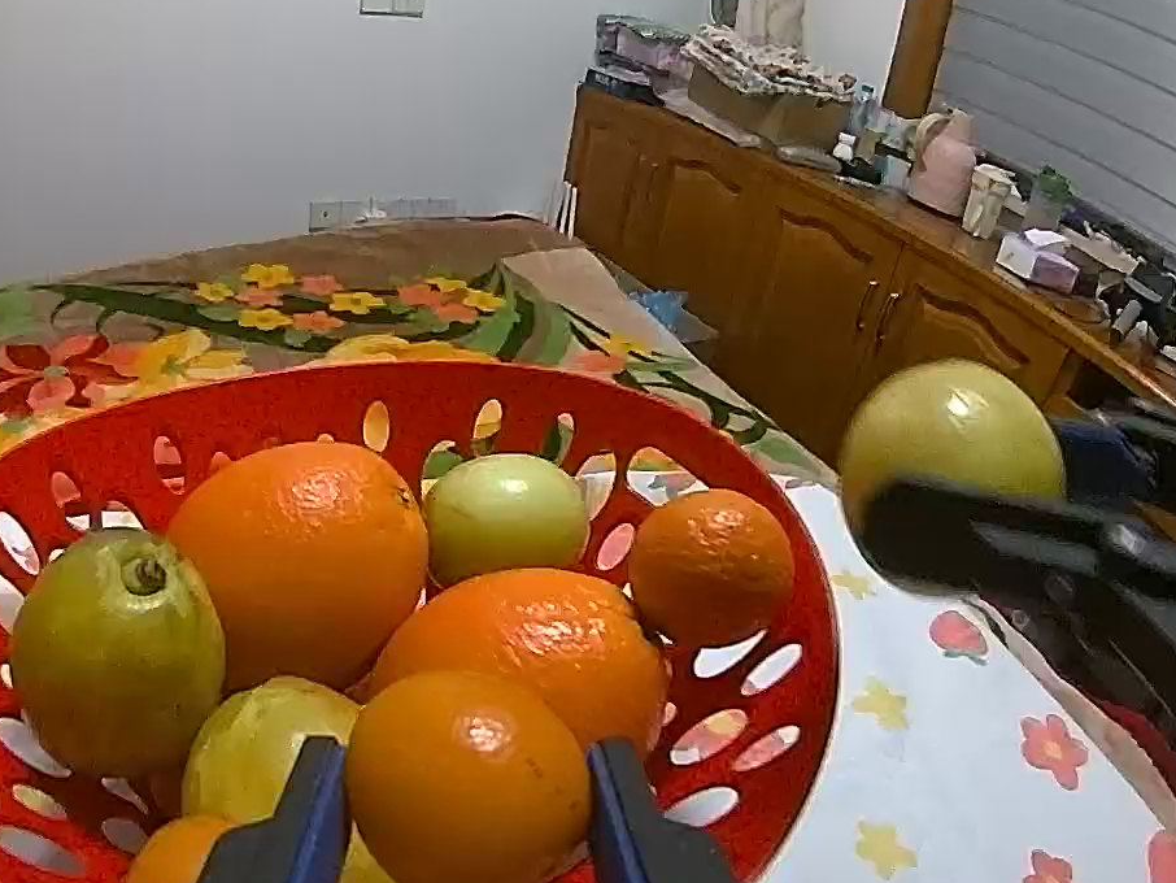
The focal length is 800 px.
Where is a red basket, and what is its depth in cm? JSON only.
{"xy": [108, 461], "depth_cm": 24.2}
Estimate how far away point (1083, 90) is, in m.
1.136
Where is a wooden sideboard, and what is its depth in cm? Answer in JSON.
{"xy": [830, 286], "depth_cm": 145.7}
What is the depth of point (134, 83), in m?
1.524
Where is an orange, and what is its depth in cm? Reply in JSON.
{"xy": [310, 543], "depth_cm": 21.5}
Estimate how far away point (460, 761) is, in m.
0.104
